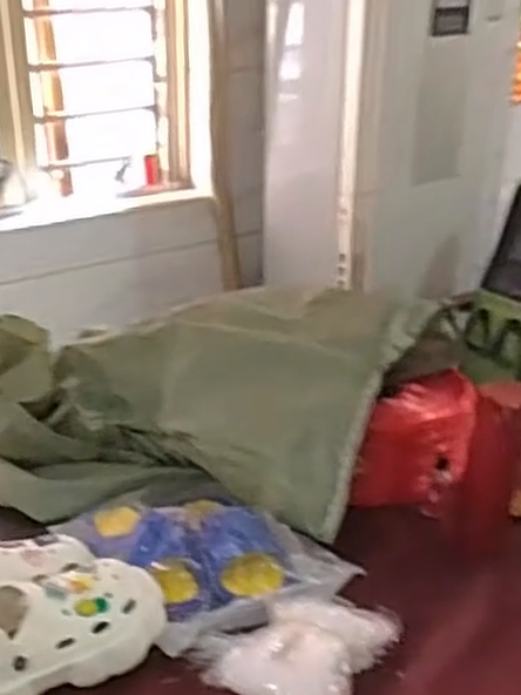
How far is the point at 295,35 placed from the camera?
7.391 ft

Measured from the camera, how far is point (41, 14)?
6.624ft

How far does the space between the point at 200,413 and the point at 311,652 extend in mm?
376

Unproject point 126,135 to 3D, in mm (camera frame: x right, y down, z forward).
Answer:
(-331, -486, 2173)

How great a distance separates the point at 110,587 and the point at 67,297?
3.975 ft

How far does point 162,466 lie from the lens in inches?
44.99

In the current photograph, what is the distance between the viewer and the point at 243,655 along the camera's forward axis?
81.0cm

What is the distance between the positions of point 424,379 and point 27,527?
1.916 feet

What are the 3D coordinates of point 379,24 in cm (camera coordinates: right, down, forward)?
(20.3, -57.2, 180.8)

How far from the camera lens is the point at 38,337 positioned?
1.18m

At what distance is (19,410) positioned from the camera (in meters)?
1.16

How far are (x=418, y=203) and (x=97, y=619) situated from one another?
136.2cm

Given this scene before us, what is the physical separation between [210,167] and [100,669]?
4.807ft

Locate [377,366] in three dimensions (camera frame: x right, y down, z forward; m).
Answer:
(0.132, 0.030, 1.049)

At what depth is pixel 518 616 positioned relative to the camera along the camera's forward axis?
36.78 inches

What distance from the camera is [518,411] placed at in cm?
98.7

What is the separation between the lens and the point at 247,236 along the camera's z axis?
6.914 feet
